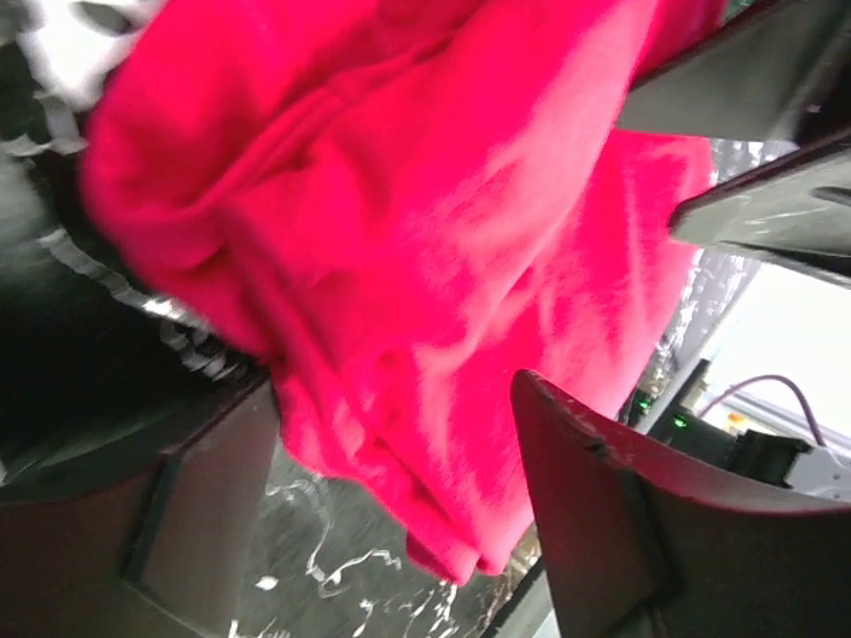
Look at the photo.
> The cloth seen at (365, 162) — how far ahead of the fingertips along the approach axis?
around 7 millimetres
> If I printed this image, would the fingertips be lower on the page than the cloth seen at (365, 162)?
yes
